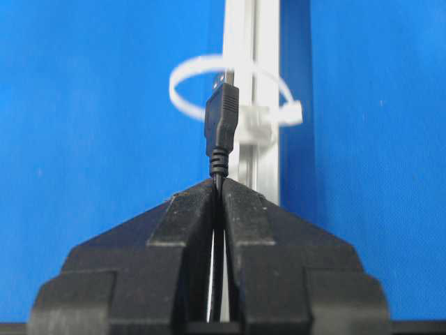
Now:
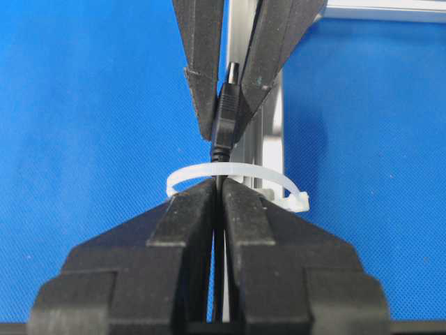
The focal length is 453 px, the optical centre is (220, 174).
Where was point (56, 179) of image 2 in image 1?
[65, 104]
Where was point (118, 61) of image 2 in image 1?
out of view
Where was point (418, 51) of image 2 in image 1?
out of view
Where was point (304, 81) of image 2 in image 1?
[300, 18]
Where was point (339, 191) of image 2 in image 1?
[331, 116]
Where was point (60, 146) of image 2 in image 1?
[69, 75]
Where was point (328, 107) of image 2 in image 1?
[322, 41]
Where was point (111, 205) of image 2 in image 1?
[118, 127]
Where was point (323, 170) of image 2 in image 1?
[317, 98]
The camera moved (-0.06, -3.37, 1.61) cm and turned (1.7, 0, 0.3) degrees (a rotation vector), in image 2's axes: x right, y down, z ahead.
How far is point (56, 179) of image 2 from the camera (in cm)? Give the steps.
In image 1: (65, 104)
Lens distortion: small
Without the rotation = (65, 104) rotated by (-1.7, 0, -0.3) degrees = (65, 119)
Disparity in y = 119 - 179 = -60 px
Pixels from centre = 119 - 174 = -55 px
Depth = (focal length * move down - pixels from centre * move ahead) / disparity = (453 * (-3.37) - (-55) * 1.61) / (-60) = (-1526.61 - (-88.55)) / (-60) = -1438.06 / (-60) = 24.0 cm
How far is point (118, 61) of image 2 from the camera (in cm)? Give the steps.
In image 1: out of view, so can't triangulate
Depth ≈ 27.3 cm
